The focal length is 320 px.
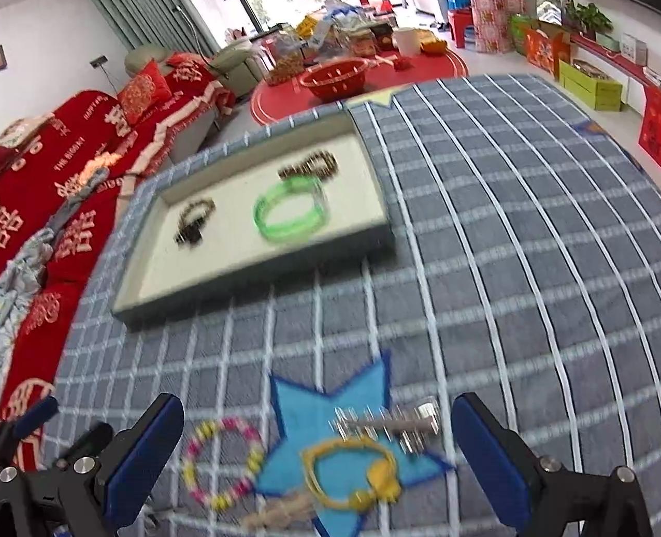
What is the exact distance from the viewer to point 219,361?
0.771 ft

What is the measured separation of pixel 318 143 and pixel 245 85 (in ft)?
7.548

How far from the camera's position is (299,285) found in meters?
0.255

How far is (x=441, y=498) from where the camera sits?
0.436 ft

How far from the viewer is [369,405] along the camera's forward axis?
7.09 inches

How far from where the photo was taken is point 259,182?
36.7 cm

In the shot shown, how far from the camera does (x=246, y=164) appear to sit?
0.392 metres

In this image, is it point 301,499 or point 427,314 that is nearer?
point 301,499

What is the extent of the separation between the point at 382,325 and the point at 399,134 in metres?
0.240

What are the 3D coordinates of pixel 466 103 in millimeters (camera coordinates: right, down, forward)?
(178, -221, 352)

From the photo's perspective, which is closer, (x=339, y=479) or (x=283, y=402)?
(x=339, y=479)

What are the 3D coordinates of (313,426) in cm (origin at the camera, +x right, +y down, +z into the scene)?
(-1.0, 9.9, 18.3)

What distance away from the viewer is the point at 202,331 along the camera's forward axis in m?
0.260

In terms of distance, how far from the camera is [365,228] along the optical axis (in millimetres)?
221

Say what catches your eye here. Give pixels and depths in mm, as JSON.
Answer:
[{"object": "tray", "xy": [253, 274], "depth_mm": 248}]

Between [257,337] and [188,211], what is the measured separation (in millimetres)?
231

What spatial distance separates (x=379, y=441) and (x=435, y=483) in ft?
0.140

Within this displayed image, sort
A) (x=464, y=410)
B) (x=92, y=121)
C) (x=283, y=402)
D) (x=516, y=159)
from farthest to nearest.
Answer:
1. (x=92, y=121)
2. (x=516, y=159)
3. (x=283, y=402)
4. (x=464, y=410)
